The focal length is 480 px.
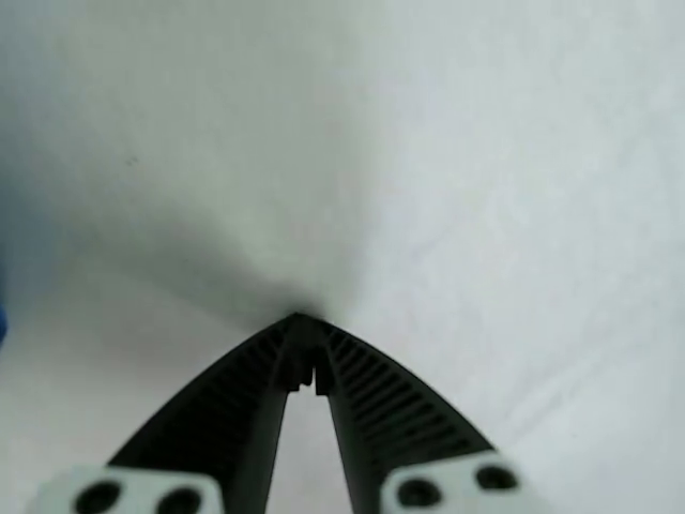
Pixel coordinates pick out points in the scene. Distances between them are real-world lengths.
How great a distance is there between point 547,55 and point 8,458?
0.684 feet

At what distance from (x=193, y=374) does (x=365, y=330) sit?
0.186ft

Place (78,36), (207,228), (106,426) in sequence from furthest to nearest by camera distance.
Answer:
(106,426) → (207,228) → (78,36)

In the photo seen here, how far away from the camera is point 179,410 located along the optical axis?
91 mm

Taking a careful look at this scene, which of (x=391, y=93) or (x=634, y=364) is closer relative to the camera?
(x=391, y=93)

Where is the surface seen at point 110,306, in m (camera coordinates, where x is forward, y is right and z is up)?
(0.139, -0.066, -0.014)

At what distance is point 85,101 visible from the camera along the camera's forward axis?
10.9cm

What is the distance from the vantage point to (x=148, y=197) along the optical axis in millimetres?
122

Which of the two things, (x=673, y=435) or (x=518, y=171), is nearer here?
(x=518, y=171)

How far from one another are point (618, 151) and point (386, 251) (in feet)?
0.21

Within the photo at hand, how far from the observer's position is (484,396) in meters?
0.17

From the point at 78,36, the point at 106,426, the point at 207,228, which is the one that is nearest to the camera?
the point at 78,36

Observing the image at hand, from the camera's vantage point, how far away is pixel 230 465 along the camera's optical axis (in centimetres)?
8.1

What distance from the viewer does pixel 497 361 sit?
16.3 centimetres

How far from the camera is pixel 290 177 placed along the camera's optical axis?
0.403 feet

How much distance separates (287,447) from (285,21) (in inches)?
5.20

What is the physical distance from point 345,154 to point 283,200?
0.02m

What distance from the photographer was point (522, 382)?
169 mm

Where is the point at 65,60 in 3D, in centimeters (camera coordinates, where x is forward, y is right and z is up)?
(10.5, -6.0, 4.3)

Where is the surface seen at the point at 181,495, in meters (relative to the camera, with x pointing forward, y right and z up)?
(0.071, -0.024, -0.035)

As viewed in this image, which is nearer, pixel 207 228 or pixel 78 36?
pixel 78 36

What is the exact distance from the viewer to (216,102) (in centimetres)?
11.2

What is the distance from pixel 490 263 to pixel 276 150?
70 mm
